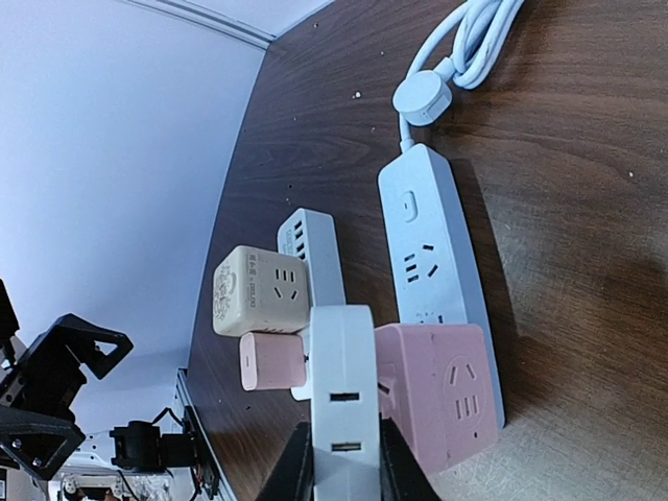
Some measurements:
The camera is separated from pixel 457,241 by 18.2 centimetres.
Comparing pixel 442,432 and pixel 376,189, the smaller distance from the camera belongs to pixel 442,432.
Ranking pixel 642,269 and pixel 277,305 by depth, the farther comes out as pixel 277,305.
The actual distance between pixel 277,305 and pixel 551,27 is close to 26.3 centimetres.
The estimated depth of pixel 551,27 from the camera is 16.4 centimetres.
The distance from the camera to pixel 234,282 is 23.7 centimetres.
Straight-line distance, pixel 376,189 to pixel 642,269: 20.0 centimetres.
